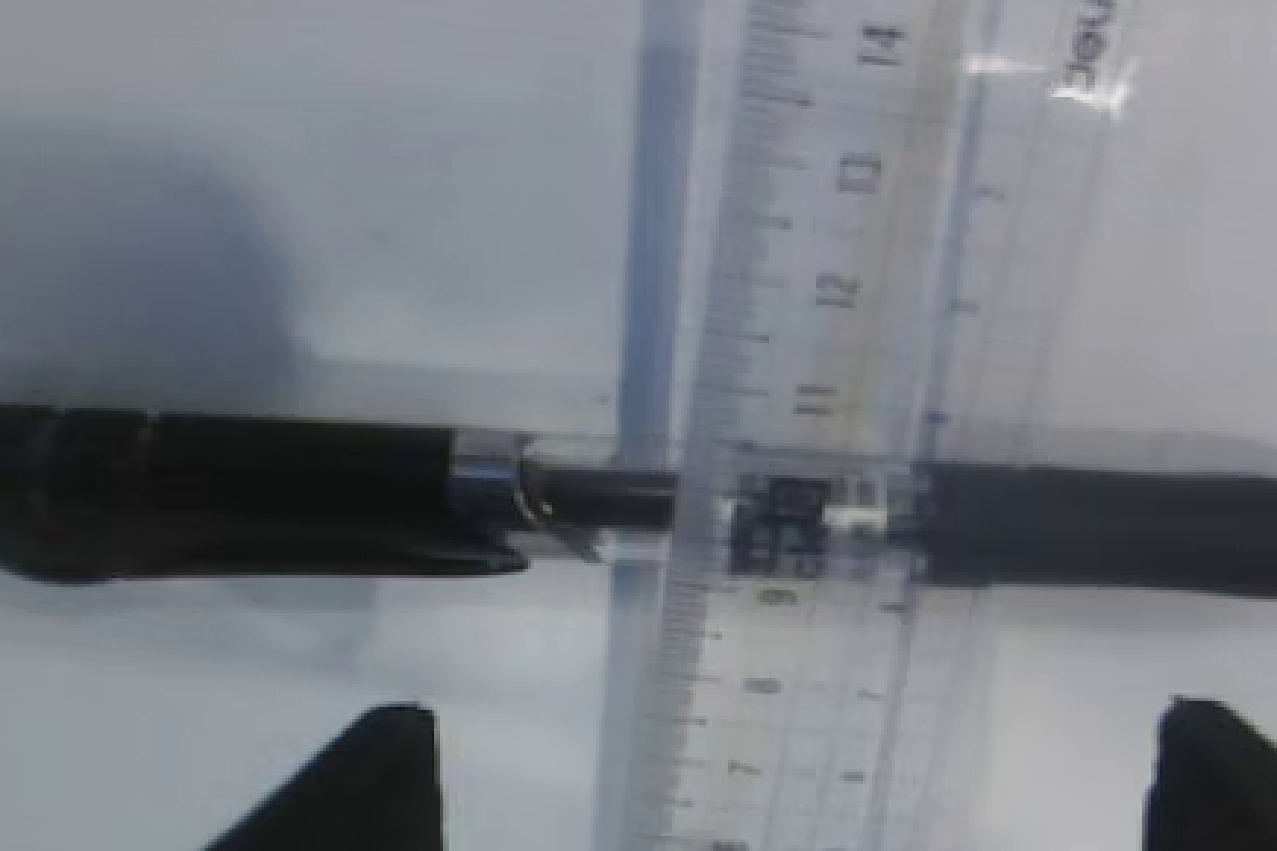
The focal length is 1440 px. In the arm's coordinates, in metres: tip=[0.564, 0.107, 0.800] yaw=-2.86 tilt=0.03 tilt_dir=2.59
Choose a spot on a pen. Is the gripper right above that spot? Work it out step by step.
Pen: pixel (60, 491)
Spot straight below the gripper: (789, 672)
Gap right in the picture: about -0.062 m
Gap up in the picture: about 0.022 m
Picture right, in the arm's axes = (cos(yaw), sin(yaw)) = (cos(-2.86), sin(-2.86)) = (-0.961, -0.278)
Picture up, in the arm's axes = (-sin(yaw), cos(yaw)) = (0.278, -0.961)
Move = gap right * picture right + gap up * picture up = -0.062 * (-0.961, -0.278) + 0.022 * (0.278, -0.961) = (0.066, -0.004) m
New position = tip + move = (0.564, 0.107) + (0.066, -0.004) = (0.630, 0.103) m
Length of the move = sqrt(0.066^2 + (-0.004)^2) = 0.066 m
Lined up (within 0.02 m)? 0.066 >= 0.02, so no
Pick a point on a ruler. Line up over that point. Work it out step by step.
Ruler: pixel (929, 71)
Spot straight below the gripper: (789, 672)
Gap right in the picture: about 0.011 m
Gap up in the picture: about 0.056 m
Picture right, in the arm's axes = (cos(yaw), sin(yaw)) = (cos(-2.86), sin(-2.86)) = (-0.961, -0.278)
Picture up, in the arm's axes = (-sin(yaw), cos(yaw)) = (0.278, -0.961)
Move = gap right * picture right + gap up * picture up = 0.011 * (-0.961, -0.278) + 0.056 * (0.278, -0.961) = (0.005, -0.057) m
New position = tip + move = (0.564, 0.107) + (0.005, -0.057) = (0.569, 0.050) m
Length of the move = sqrt(0.005^2 + (-0.057)^2) = 0.057 m
Lined up before moving (within 0.02 m)? 0.057 >= 0.02, so no
